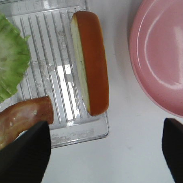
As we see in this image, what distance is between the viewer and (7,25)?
0.892 ft

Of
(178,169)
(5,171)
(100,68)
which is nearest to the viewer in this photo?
(5,171)

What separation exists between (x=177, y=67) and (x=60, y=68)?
6.90 inches

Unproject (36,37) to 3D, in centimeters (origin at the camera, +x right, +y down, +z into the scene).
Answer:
(-7.9, -7.8, 29.1)

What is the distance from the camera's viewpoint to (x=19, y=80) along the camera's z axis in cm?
28.9

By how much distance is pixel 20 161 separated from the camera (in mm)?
85

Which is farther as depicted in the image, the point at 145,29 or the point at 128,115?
the point at 128,115

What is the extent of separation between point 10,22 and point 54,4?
0.066m

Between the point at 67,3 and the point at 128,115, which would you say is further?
the point at 128,115

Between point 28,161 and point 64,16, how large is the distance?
238 mm

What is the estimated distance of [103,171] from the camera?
328 millimetres

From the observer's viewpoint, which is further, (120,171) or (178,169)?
(120,171)

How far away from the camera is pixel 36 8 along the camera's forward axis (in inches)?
11.20

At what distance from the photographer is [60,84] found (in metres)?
0.303

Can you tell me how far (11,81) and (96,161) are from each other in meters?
0.174

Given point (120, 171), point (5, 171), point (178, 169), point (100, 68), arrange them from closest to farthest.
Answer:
point (5, 171) → point (178, 169) → point (100, 68) → point (120, 171)

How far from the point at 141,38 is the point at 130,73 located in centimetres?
5.4

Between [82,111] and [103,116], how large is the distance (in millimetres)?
33

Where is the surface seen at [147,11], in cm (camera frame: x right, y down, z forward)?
(8.0, -11.4, 27.7)

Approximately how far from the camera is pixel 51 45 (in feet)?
0.962

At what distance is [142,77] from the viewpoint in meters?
0.290

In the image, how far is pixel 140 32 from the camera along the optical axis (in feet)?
0.925

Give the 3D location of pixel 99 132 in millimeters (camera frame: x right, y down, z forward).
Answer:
(12, 64, 317)
